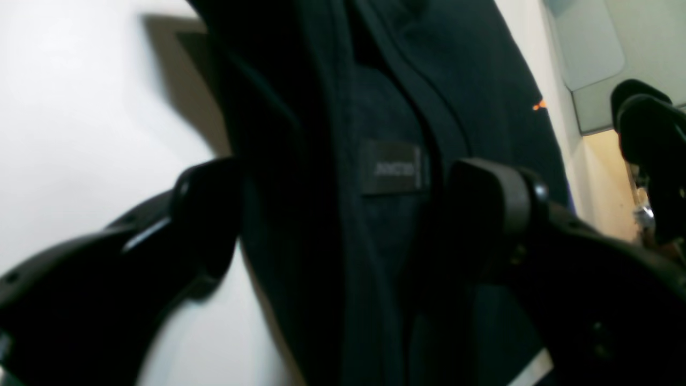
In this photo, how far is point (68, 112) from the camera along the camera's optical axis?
80 mm

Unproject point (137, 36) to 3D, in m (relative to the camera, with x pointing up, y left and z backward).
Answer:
(0.052, 0.069, -0.094)

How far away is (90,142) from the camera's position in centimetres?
8.2

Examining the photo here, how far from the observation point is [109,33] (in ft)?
0.294

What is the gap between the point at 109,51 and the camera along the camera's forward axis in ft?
0.292

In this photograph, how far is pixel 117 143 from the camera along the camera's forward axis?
0.283 ft

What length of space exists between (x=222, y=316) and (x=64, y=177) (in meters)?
0.060

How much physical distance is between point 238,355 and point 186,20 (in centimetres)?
12.1

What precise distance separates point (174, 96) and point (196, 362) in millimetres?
87

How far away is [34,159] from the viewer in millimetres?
74

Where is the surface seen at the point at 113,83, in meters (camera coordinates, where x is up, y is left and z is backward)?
(0.034, 0.072, -0.088)

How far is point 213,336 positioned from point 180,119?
73mm

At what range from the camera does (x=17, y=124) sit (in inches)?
2.86

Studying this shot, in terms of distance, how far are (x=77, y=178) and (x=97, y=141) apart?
0.039 feet

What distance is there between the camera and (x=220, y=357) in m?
0.095

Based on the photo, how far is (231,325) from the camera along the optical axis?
0.098 meters

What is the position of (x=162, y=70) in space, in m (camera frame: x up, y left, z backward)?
(0.042, 0.063, -0.098)
